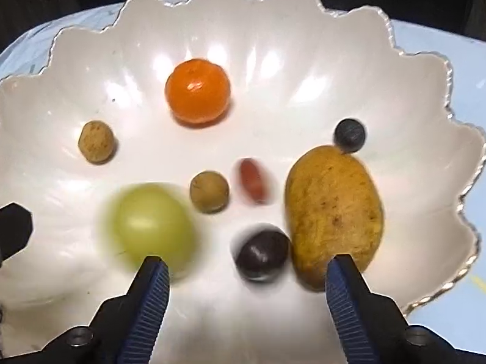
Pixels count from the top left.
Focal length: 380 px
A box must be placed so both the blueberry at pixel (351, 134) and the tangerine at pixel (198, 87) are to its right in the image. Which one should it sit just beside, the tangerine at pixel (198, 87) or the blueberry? the tangerine
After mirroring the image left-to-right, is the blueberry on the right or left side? left
